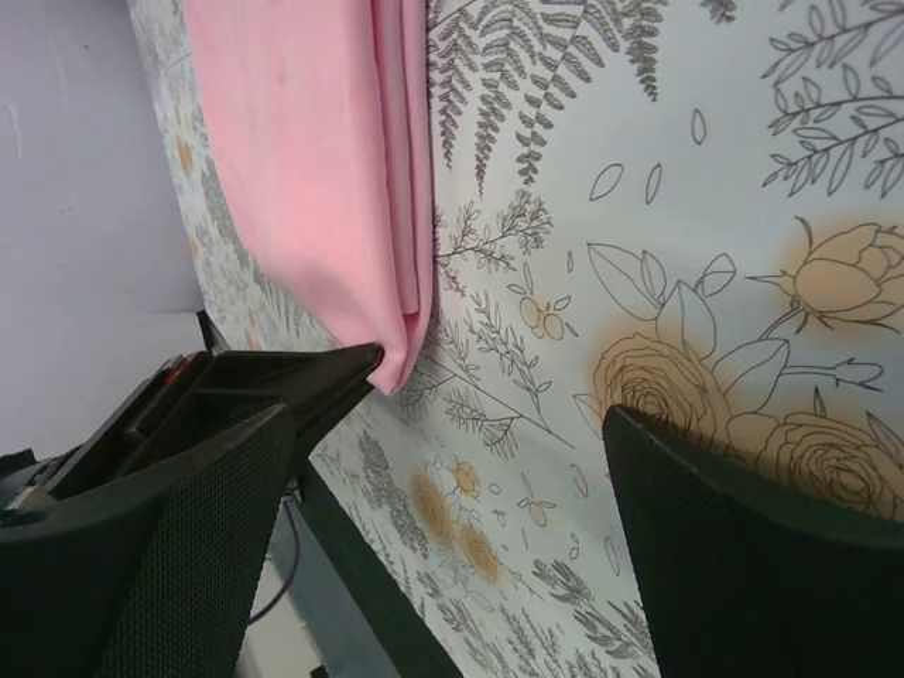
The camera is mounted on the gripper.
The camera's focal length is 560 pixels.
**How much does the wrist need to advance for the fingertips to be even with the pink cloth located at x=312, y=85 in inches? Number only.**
5

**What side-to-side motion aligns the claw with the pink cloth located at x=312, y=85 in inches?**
left: 2

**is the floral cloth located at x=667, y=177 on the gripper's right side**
yes

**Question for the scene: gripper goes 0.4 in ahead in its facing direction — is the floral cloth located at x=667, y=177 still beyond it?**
yes

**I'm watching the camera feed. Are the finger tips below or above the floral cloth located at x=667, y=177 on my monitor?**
below

